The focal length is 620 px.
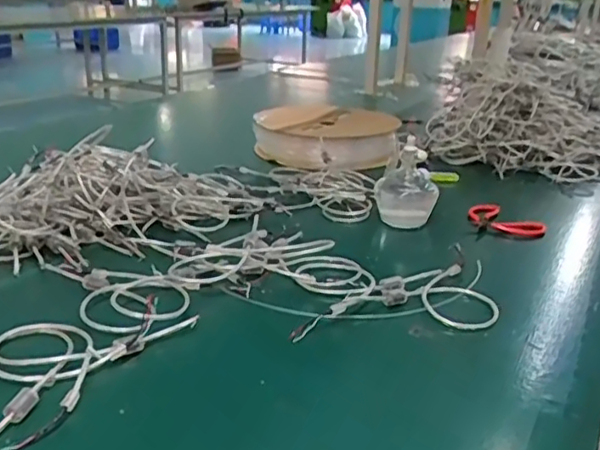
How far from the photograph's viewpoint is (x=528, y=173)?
1.139 meters

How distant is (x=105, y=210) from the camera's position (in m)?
0.812

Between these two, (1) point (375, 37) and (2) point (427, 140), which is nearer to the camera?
(2) point (427, 140)

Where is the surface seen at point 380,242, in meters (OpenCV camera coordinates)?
(0.114, 0.025, 0.879)

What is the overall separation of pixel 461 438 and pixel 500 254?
381mm

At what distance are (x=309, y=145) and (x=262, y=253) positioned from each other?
40.2cm

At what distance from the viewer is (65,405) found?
0.482m

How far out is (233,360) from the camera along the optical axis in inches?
22.72

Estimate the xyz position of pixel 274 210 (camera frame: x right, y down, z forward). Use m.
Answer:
(-0.037, -0.021, 0.903)

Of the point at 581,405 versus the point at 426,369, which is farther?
the point at 426,369

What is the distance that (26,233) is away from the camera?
75.1cm

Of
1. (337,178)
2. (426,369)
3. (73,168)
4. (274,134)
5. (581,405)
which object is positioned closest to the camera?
(581,405)

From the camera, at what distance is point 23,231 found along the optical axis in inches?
29.42

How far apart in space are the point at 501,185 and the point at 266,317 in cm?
65.1

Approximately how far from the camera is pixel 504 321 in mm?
625

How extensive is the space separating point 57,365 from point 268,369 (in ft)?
0.598

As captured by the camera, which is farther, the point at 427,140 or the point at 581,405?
the point at 427,140

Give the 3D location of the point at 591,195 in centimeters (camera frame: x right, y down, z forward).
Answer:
(48.8, -4.9, 103.4)

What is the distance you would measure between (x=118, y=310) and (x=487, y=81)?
0.969 m

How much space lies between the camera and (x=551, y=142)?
1.198 metres

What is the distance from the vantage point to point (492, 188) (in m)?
1.130

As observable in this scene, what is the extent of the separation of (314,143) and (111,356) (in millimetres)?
629

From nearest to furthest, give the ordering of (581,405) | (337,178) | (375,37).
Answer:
(581,405), (337,178), (375,37)
